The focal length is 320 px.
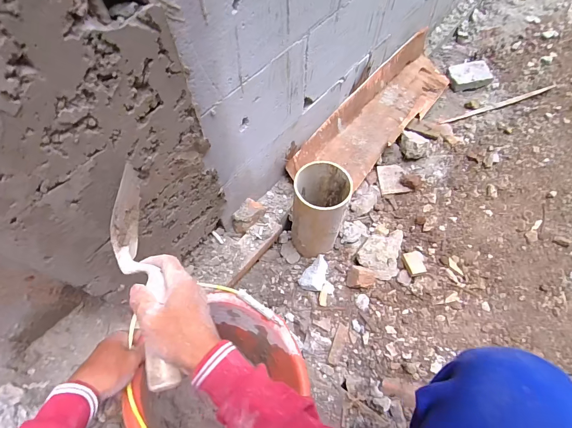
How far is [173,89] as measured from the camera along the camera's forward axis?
0.423 metres

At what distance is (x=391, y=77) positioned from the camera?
3.467ft

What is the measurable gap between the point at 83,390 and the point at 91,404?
0.057 ft

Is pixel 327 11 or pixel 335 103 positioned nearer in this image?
pixel 327 11

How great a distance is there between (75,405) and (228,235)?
0.494 m

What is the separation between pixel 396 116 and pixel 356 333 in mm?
667

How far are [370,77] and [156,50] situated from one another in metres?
0.752

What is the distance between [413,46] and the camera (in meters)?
1.055

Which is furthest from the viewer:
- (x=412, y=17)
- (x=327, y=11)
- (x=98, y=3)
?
(x=412, y=17)

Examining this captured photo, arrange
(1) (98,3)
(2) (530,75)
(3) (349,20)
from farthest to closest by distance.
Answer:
1. (2) (530,75)
2. (3) (349,20)
3. (1) (98,3)

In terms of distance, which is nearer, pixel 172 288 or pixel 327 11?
pixel 172 288

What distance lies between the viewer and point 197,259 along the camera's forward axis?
755mm

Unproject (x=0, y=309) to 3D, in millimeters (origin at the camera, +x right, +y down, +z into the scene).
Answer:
(-497, 166, 560)

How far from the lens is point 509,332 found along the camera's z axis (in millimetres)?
759

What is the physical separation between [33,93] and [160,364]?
0.290 m

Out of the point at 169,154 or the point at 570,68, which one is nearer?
the point at 169,154

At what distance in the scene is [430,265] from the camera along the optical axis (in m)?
0.834

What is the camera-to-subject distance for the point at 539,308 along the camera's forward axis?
2.563ft

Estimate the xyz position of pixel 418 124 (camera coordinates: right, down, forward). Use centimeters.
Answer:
(41.5, -28.1, 100.8)

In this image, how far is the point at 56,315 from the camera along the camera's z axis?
682 millimetres

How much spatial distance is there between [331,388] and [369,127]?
71.9 cm

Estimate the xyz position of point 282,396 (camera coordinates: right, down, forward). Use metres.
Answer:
(-0.003, 0.181, 0.319)

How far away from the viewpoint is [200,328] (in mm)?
327
